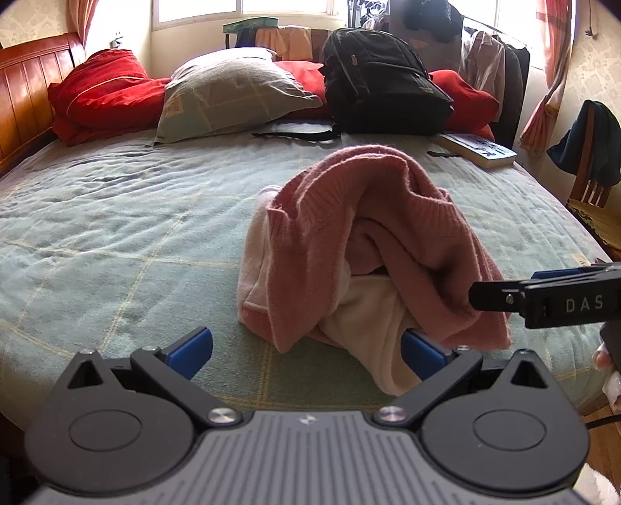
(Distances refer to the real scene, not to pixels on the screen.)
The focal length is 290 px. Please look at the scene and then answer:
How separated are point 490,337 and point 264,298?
0.196m

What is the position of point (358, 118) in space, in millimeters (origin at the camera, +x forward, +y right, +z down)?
(658, 128, -361)

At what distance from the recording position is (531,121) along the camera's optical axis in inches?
56.61

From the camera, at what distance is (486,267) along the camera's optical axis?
0.212 metres

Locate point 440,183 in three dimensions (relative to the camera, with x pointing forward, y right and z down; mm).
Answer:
(508, 260, -154)

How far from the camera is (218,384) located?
210 mm

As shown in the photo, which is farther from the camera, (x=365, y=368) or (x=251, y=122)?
(x=251, y=122)

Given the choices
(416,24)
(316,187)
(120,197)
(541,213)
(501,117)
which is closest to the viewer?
(316,187)

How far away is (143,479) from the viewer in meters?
0.035

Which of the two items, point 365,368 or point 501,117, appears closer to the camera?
point 365,368

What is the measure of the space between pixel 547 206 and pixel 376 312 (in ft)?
2.134

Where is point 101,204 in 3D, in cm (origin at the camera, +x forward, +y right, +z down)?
(40.4, -35.8, -10.1)

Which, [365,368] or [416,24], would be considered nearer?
[365,368]

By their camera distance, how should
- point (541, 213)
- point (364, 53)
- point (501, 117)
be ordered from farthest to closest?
point (501, 117) → point (364, 53) → point (541, 213)

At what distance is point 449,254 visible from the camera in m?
0.183

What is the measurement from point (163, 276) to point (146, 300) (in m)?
0.037

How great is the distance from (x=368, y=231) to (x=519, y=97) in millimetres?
2167

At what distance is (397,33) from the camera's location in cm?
131.1

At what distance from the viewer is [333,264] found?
6.95 inches

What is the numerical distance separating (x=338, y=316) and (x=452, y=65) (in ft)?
6.964

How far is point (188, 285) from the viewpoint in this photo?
0.286 meters

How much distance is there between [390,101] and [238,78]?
41.5 cm

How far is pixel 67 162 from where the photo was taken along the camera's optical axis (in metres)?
0.601
